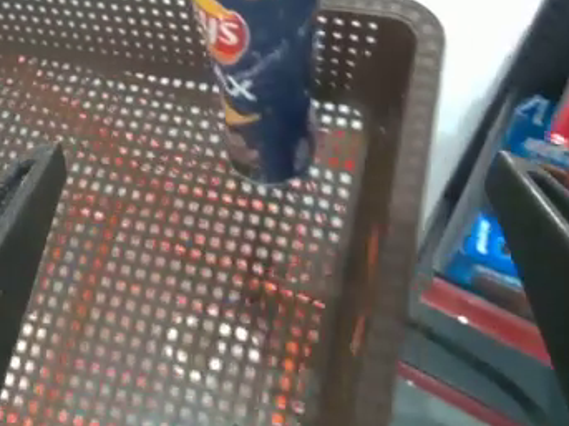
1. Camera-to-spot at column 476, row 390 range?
93.9 centimetres.
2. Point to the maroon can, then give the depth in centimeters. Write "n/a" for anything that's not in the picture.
n/a
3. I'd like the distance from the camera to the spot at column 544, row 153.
56.6 centimetres.
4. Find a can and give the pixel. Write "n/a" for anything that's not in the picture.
column 259, row 50
